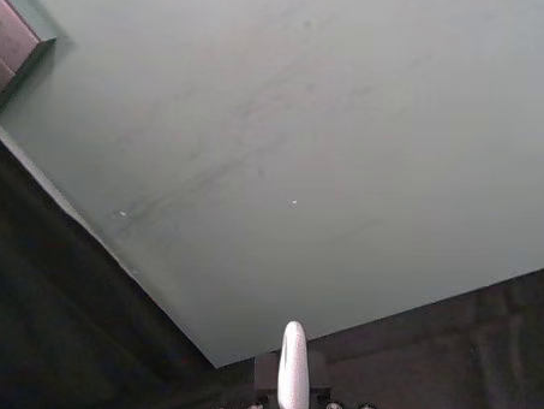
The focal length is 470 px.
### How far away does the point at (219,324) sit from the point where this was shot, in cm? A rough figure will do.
98 centimetres.

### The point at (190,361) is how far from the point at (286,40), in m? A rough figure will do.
0.69 metres.

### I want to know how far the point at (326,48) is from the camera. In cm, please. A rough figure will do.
63 centimetres.

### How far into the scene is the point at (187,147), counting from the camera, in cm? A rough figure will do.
78 centimetres.

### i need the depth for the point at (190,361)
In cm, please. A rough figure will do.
100 centimetres.

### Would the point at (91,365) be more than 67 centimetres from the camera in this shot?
Yes.

